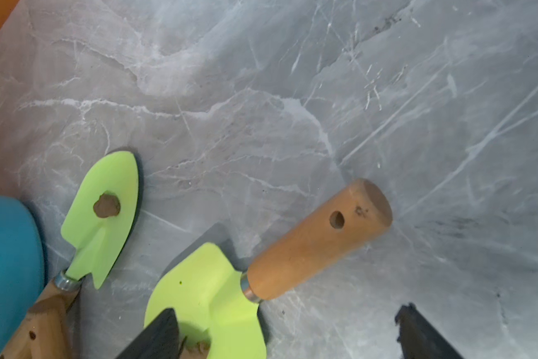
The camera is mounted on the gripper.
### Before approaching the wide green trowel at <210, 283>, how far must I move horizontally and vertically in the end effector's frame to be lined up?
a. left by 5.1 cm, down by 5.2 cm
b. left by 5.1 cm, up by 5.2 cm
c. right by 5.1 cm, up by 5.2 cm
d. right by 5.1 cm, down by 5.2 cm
a

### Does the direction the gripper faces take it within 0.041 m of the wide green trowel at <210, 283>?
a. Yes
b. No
b

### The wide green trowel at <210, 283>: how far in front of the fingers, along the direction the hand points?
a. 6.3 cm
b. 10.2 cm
a

